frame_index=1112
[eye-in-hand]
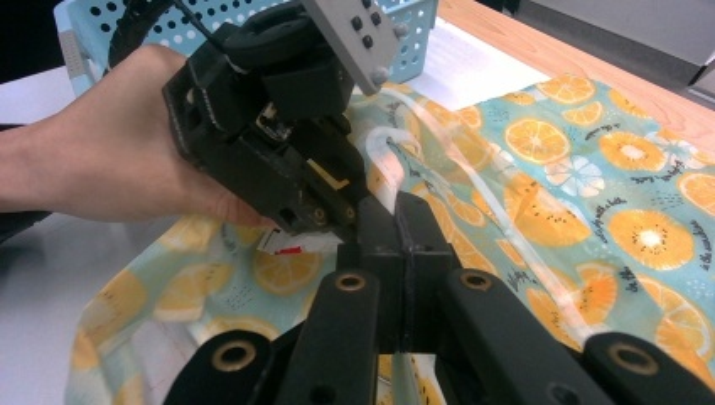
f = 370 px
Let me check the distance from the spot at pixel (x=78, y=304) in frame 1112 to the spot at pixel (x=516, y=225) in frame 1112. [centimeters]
29.3
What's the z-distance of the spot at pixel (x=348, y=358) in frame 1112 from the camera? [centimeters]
5.2
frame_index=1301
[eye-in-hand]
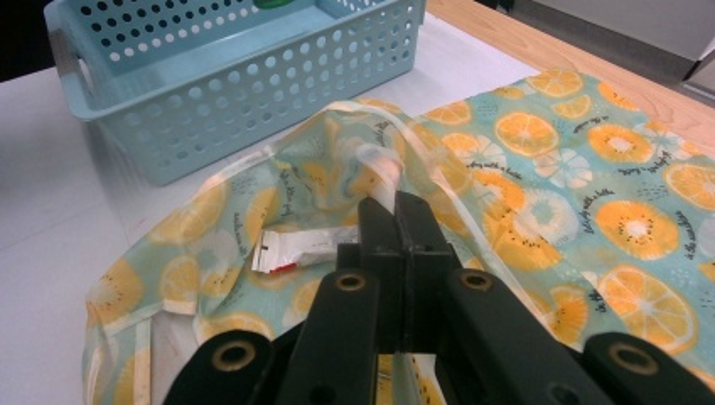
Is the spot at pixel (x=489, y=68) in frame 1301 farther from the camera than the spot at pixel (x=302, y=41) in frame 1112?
Yes.
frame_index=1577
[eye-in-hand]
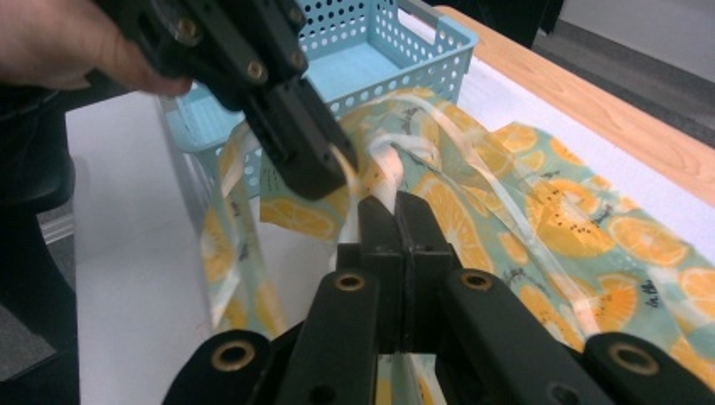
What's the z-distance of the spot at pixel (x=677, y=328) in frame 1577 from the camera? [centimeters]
23.8
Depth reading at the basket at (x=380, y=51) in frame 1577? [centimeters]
50.3
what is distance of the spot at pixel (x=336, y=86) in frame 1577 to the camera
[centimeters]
45.7
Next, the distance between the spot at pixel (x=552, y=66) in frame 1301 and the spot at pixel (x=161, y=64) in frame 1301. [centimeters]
43.3
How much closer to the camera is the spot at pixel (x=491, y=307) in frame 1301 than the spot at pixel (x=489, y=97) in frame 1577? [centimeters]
36.4
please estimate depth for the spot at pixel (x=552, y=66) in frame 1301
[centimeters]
39.9
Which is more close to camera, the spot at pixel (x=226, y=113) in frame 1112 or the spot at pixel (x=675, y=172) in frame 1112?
spot at pixel (x=226, y=113) in frame 1112
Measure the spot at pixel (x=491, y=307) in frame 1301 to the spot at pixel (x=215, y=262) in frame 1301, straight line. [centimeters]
19.6
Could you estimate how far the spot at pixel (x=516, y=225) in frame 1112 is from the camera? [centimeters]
24.0
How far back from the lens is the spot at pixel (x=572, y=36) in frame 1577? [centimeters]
165.4
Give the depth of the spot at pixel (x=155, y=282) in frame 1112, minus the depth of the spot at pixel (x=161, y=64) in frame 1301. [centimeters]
-19.8
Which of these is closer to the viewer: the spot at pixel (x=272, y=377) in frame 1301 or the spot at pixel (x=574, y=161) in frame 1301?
spot at pixel (x=272, y=377) in frame 1301
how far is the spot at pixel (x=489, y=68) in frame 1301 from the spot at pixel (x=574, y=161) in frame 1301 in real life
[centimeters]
14.0
